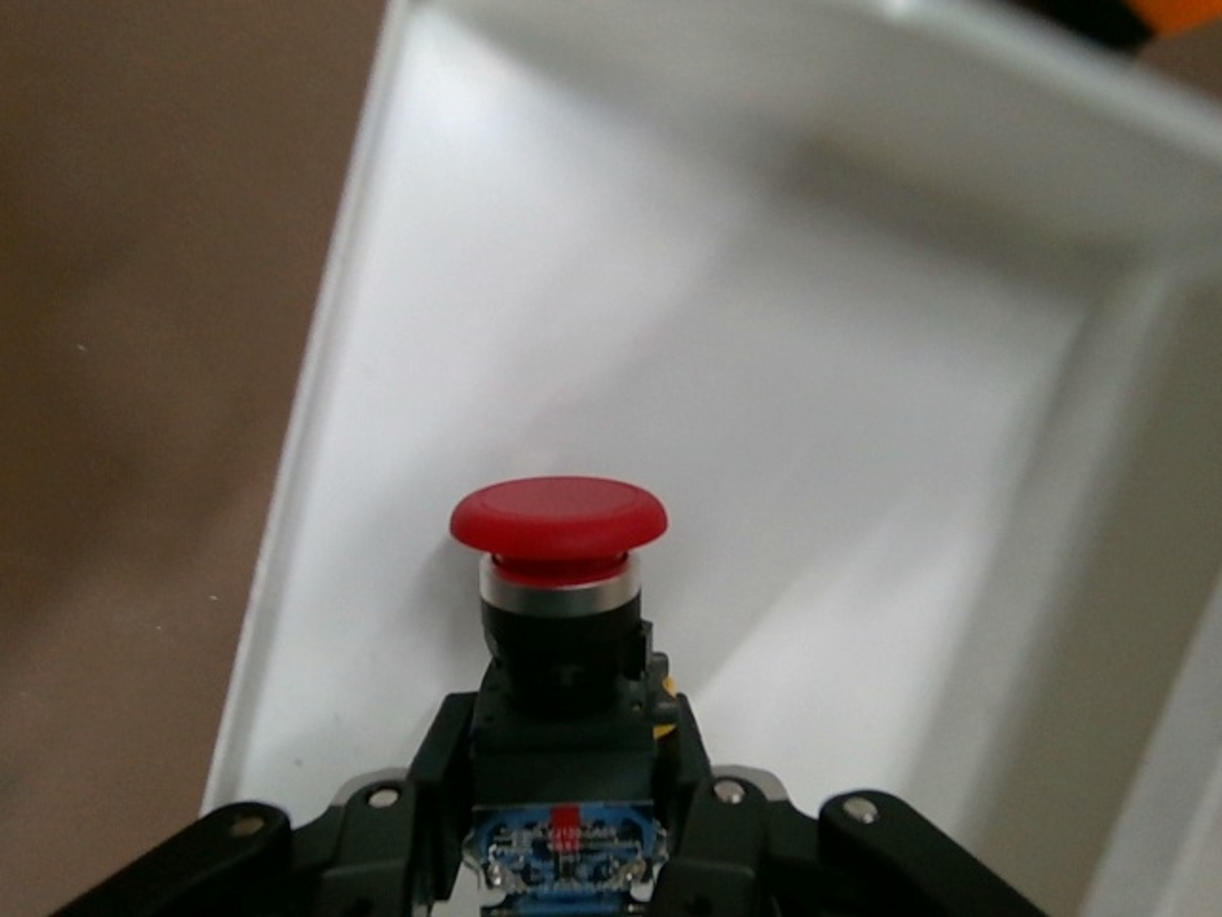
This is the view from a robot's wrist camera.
Give me a length estimate for the red-capped button. 37 mm
